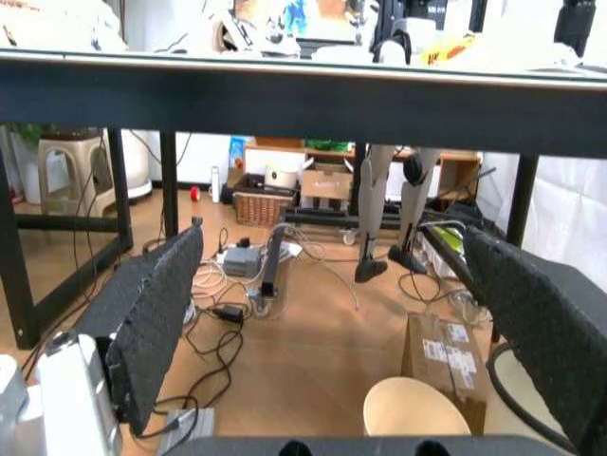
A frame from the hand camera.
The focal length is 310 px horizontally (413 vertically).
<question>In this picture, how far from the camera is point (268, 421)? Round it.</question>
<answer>97 centimeters</answer>
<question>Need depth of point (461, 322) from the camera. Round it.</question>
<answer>141 centimeters</answer>
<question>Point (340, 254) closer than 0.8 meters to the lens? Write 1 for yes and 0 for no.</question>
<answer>0</answer>
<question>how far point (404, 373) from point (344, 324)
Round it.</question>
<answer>41 centimeters</answer>
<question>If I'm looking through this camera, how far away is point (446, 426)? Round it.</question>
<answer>71 centimeters</answer>
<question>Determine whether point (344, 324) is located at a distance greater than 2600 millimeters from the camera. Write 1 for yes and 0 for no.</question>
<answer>0</answer>
